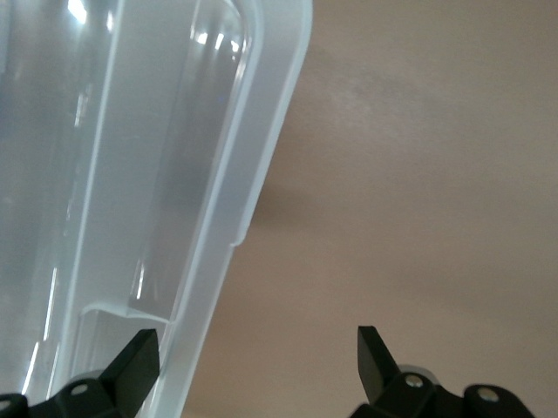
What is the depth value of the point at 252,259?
13.1 inches
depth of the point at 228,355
14.5 inches
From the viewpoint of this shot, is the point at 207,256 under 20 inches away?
Yep
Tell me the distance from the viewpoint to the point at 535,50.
10.6 inches
